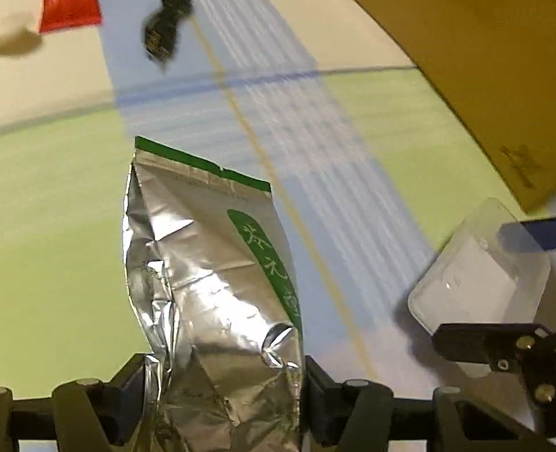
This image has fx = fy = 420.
1. Depth reading at the spot at pixel (231, 289)? Answer in a sentence.
From where the picture was taken, the spot at pixel (231, 289) is about 13.1 cm away.
2. Figure out whether the spot at pixel (32, 102) or the spot at pixel (400, 95) is nearer the camera. Answer in a sentence.
In the depth comparison of the spot at pixel (400, 95) and the spot at pixel (32, 102), the closer one is the spot at pixel (32, 102).
3. What depth would a depth sensor at the camera report for the spot at pixel (332, 83)? Answer in a sentence.
The distance from the camera to the spot at pixel (332, 83) is 29.4 cm.
4. Give an estimate of the distance between the spot at pixel (231, 289) and the spot at pixel (345, 72). Answer in a sentence.
Measured point to point, the spot at pixel (231, 289) and the spot at pixel (345, 72) are 23.1 cm apart.
5. the depth at the spot at pixel (345, 72)? Answer in a sentence.
The distance between the lens and the spot at pixel (345, 72) is 30.5 cm.
6. Figure out the depth difference between the spot at pixel (37, 76) and the closer spot at pixel (97, 209)
Answer in a sentence.
The front-to-back separation from the spot at pixel (97, 209) back to the spot at pixel (37, 76) is 3.1 cm.
7. Not the pixel distance, the real one: how far is the spot at pixel (332, 83) from the spot at pixel (32, 102)? Answer in a sentence.
The vector from the spot at pixel (332, 83) to the spot at pixel (32, 102) has a length of 20.3 cm.
